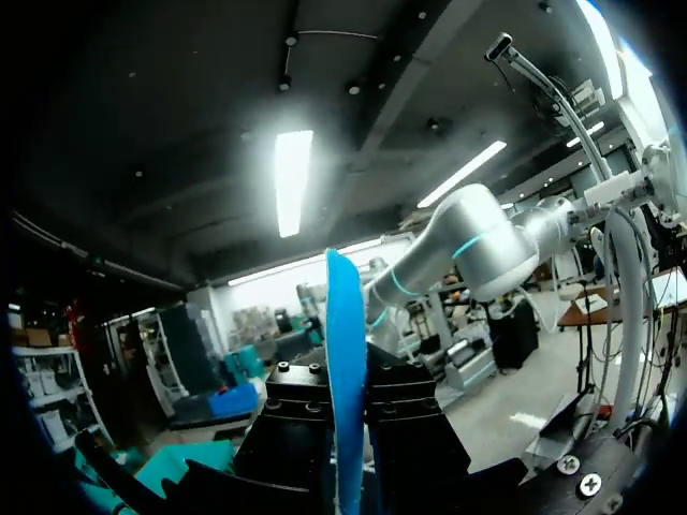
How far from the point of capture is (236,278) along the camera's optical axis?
4.892m

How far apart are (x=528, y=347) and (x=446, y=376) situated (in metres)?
0.842

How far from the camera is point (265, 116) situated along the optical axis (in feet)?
6.338

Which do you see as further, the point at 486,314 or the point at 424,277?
the point at 486,314

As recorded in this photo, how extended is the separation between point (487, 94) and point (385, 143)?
1854 mm

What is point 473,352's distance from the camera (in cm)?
162.8

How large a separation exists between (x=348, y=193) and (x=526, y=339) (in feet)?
10.767

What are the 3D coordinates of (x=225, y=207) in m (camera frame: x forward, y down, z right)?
(3.226, -0.917, -2.016)

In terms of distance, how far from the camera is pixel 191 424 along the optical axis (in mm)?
904

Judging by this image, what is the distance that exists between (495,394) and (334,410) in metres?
1.993

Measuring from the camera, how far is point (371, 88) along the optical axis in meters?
1.900

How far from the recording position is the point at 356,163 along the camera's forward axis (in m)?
2.875

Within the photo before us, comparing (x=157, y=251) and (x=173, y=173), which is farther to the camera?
(x=157, y=251)

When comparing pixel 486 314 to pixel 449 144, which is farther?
pixel 449 144

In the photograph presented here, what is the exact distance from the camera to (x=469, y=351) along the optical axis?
162.0 cm

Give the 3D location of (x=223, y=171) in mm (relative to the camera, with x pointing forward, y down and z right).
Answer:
(2467, -1217, -1652)

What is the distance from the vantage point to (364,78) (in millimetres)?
1770
